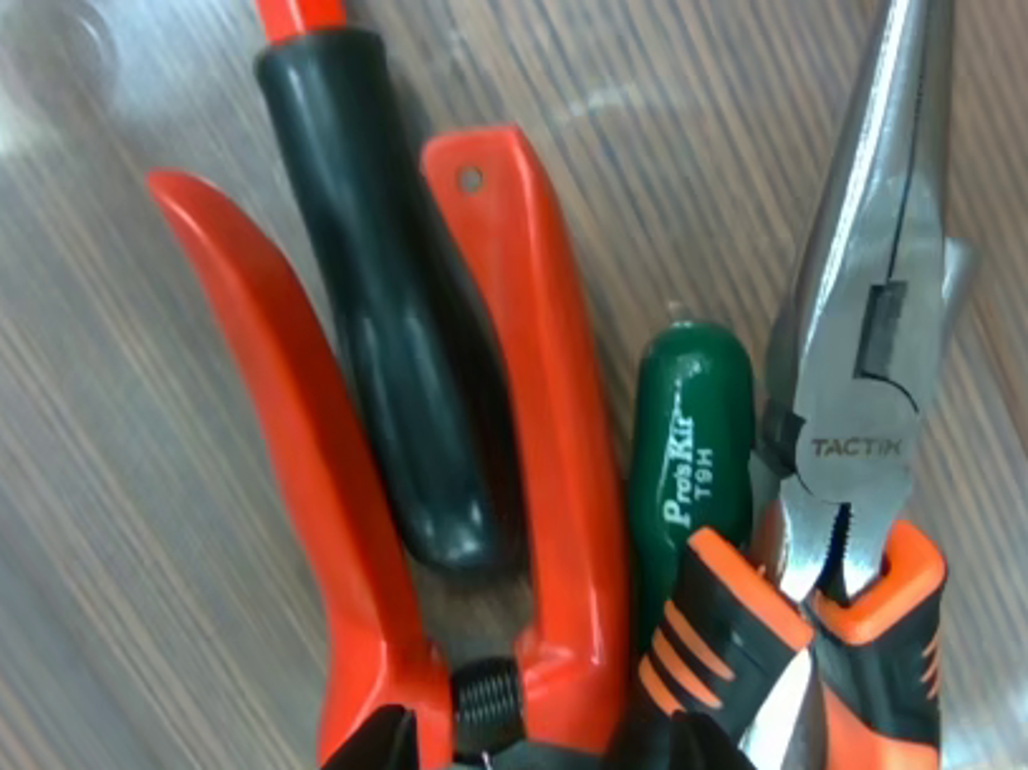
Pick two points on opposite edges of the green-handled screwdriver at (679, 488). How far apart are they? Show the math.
Actual size ~ 1.7 cm
Endpoints: (627, 487), (748, 491)
Apparent size = sqrt((748 - 627)**2 + (491 - 487)**2) = 121 px
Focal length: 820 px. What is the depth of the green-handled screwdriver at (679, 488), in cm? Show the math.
Distance = focal length * actual size / apparent size = 820 * 1.7 / 121 = 11.5 cm
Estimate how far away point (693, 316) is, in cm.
12.7
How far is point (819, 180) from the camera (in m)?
0.121
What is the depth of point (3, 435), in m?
0.142
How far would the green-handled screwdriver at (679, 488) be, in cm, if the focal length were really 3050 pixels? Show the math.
Distance = focal length * actual size / apparent size = 3050 * 1.7 / 121 = 42.9 cm
